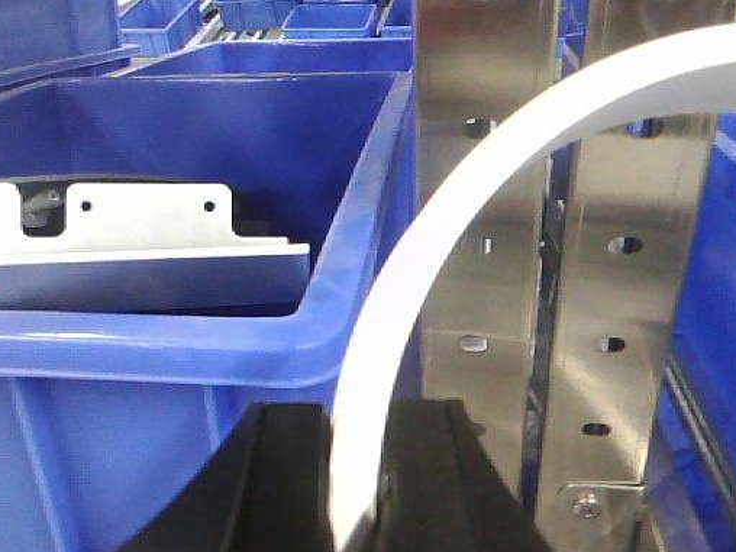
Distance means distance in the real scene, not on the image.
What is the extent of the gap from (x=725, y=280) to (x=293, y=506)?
407 mm

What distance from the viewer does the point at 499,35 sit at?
0.822 ft

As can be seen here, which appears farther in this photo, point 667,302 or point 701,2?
point 667,302

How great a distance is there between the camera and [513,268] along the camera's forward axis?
29.9 cm

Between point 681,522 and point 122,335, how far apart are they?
28.8cm

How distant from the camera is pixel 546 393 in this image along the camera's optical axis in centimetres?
33.0

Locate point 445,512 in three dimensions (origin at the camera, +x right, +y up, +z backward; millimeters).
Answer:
(9, -27, -86)

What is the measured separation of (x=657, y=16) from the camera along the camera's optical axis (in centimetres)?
24.5

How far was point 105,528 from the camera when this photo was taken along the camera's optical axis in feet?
0.94

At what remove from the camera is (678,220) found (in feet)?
0.91

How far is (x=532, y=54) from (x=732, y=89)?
12.3 cm

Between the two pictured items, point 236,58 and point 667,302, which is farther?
point 236,58

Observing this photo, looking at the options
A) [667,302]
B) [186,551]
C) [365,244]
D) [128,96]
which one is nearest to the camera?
[186,551]

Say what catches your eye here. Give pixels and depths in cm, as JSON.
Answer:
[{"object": "white bracket plate", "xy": [113, 241], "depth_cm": 25.1}, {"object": "large blue bin", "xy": [157, 342], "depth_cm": 22.6}]

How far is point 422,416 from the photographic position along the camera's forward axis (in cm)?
10.6

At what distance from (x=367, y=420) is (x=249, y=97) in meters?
0.63

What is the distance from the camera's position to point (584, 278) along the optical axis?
0.29m

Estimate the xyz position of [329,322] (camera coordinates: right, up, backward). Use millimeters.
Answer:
(-12, -14, -226)
